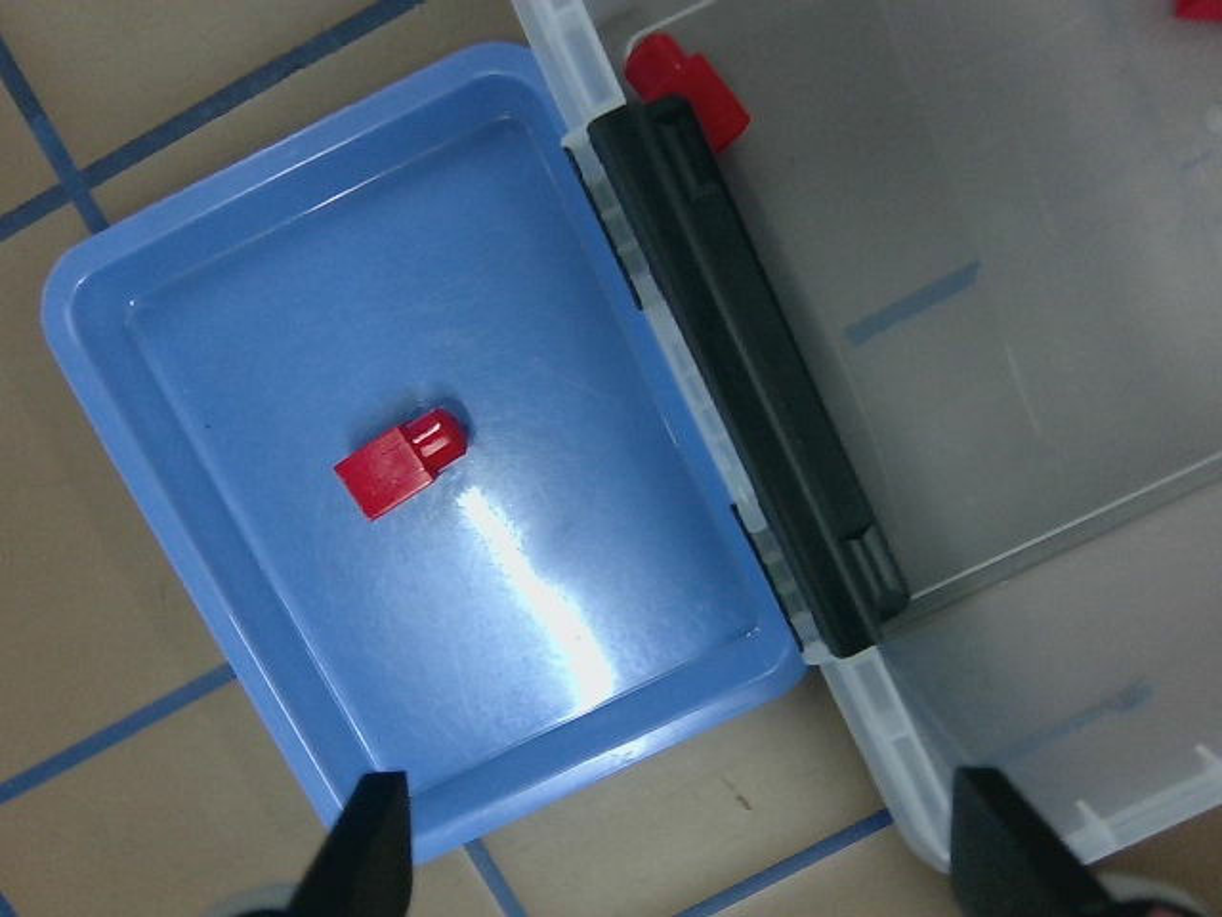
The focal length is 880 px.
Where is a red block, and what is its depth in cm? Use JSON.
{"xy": [405, 459], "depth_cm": 41.0}
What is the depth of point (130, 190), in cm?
42.1
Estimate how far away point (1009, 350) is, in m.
0.43
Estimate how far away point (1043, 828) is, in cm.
12.3
